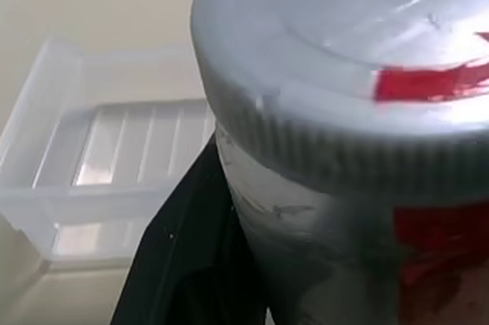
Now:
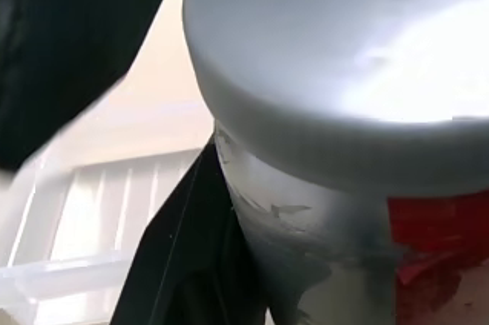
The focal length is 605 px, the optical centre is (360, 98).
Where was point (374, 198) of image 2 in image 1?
on the gripper
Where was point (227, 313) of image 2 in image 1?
on the gripper
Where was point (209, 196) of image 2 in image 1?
on the gripper
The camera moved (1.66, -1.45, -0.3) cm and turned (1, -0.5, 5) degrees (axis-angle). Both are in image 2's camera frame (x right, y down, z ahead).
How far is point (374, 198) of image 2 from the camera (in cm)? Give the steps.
Same point in image 1: it moves with the camera, so can't triangulate
Estimated depth: about 7.5 cm
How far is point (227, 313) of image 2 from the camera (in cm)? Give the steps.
Same point in image 1: it moves with the camera, so can't triangulate
Estimated depth: about 9.6 cm
